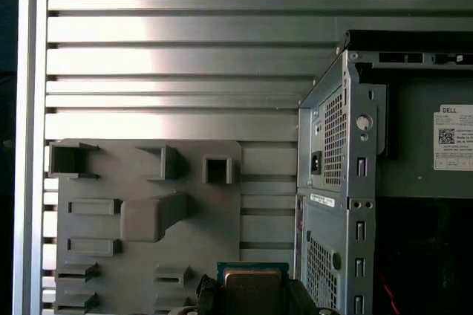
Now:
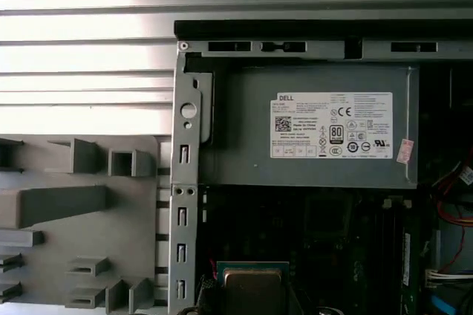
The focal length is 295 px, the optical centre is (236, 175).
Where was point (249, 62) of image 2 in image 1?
[417, 74]
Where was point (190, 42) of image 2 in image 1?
[360, 52]
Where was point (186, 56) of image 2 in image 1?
[357, 66]
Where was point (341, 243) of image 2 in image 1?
[431, 249]
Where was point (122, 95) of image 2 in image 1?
[203, 99]
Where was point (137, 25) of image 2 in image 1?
[218, 28]
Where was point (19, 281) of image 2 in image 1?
[95, 292]
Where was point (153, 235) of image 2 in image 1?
[237, 243]
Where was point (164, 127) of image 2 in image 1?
[247, 132]
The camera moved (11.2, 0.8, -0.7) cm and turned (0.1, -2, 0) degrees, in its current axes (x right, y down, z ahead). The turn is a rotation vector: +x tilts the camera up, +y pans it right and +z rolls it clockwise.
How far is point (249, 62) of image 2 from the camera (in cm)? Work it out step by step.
Match in image 1: (417, 74)
Lens distortion: small
Corrected for the turn = (417, 74) rotated by (-0.1, 2, 0) degrees = (431, 72)
Parallax in x = 431 - 249 = 182 px
Pixels from centre = 431 - 236 = 195 px
Depth = (focal length × move right - pixels from centre × move ahead) / parallax = (295 × 11.2 - 195 × (-0.7)) / 182 = (3304 - (-136.5)) / 182 = 3440.5 / 182 = 18.9 cm
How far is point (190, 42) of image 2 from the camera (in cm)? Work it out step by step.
Match in image 1: (360, 52)
Lens distortion: small
Corrected for the turn = (360, 52) rotated by (-0.1, 2, 0) degrees = (372, 51)
Parallax in x = 372 - 190 = 182 px
Pixels from centre = 372 - 236 = 136 px
Depth = (focal length × move right - pixels from centre × move ahead) / parallax = (295 × 11.2 - 136 × (-0.7)) / 182 = (3304 - (-95.2)) / 182 = 3399.2 / 182 = 18.7 cm
